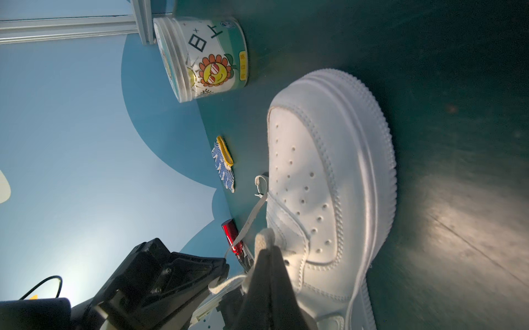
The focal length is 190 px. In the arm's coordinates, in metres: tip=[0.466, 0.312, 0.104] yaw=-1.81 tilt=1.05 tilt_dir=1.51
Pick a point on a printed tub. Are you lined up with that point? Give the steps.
Printed tub: pixel (203, 57)
Spot straight below the gripper: (294, 237)
Offset right in the picture ≈ -0.173 m
Offset up in the picture ≈ 0.058 m
Picture right, in the arm's axes = (cos(yaw), sin(yaw)) = (cos(-1.81), sin(-1.81)) = (-0.237, -0.972)
Picture up, in the arm's axes = (-sin(yaw), cos(yaw)) = (0.972, -0.237)
Move = offset right × picture right + offset up × picture up = -0.173 × (-0.237, -0.972) + 0.058 × (0.972, -0.237) = (0.097, 0.154) m
Target = tip + move = (0.466, 0.312) + (0.097, 0.154) = (0.563, 0.466) m
Distance to move = √(0.097² + 0.154²) = 0.182 m
Lined up (within 0.02 m)? 0.182 ≥ 0.02, so no
